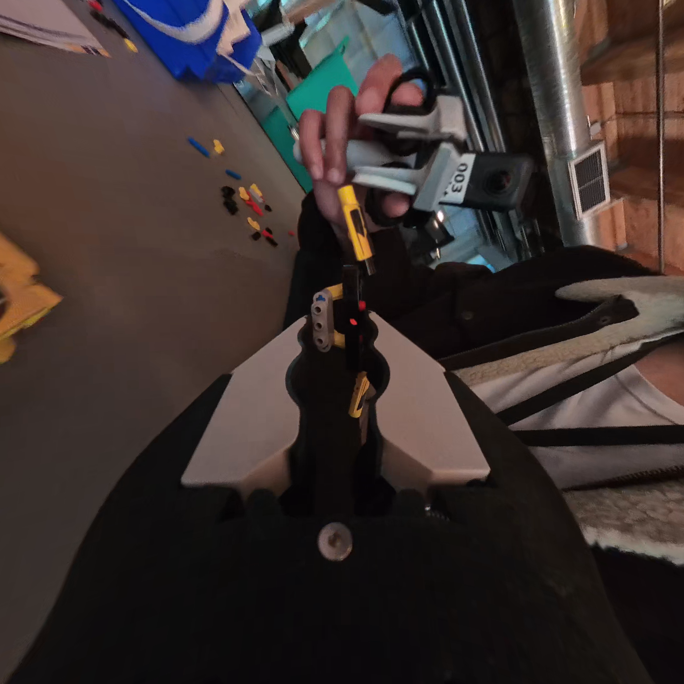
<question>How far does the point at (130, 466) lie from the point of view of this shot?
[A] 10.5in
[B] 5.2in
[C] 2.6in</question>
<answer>C</answer>
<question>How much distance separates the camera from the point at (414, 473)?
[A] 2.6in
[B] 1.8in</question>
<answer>A</answer>
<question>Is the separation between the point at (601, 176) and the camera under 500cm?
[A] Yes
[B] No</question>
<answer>A</answer>
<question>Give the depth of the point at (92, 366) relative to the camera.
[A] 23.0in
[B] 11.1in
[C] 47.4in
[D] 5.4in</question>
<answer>D</answer>
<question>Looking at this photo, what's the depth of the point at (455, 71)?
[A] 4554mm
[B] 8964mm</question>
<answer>A</answer>
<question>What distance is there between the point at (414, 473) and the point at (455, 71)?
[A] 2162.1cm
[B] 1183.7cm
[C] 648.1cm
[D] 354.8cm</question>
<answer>C</answer>
